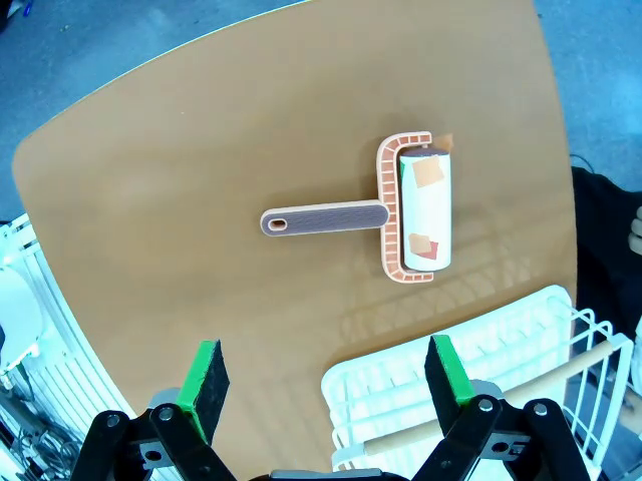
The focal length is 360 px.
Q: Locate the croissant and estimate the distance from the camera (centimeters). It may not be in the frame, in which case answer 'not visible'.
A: not visible
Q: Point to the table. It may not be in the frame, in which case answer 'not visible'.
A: (180, 149)
